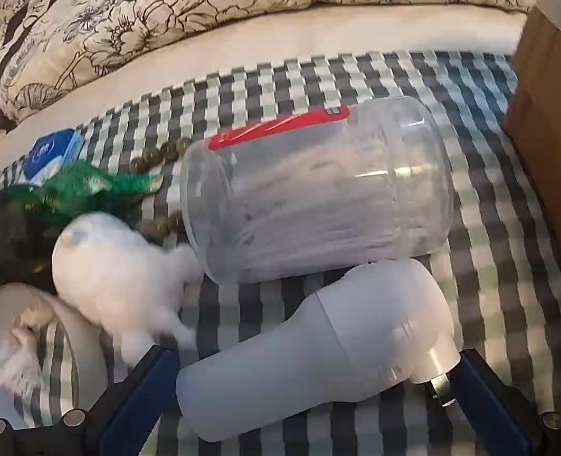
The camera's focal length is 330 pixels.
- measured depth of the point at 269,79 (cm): 20
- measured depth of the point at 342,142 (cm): 10
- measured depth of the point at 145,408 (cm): 8
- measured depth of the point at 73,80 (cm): 30
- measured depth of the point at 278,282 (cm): 14
